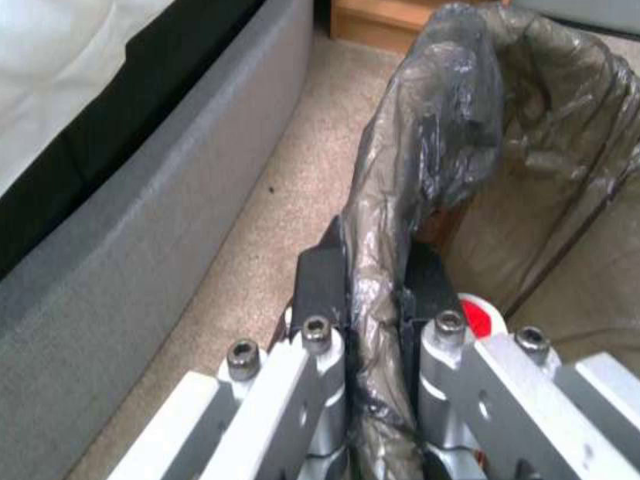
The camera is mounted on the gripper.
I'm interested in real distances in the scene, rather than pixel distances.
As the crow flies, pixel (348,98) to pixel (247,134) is 303 mm.
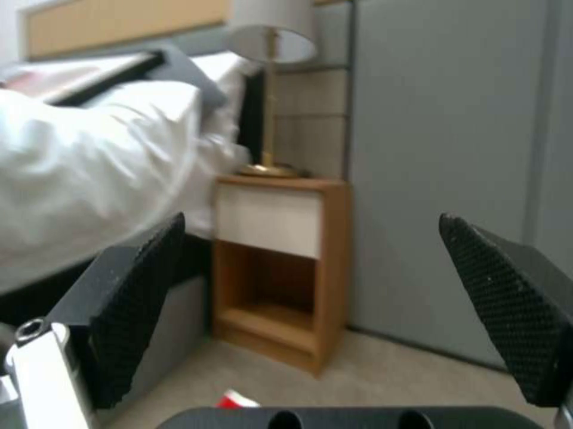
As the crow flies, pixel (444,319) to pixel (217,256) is 765 mm.
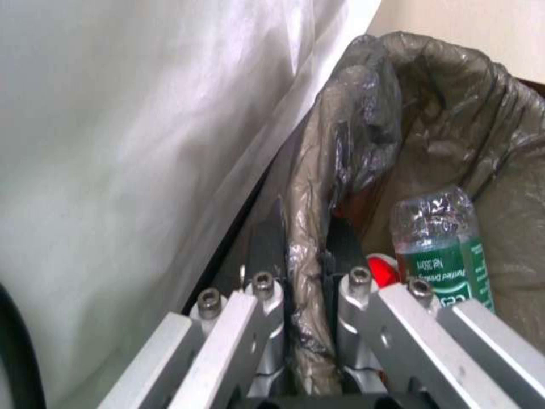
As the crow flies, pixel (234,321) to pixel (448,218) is 165 mm.
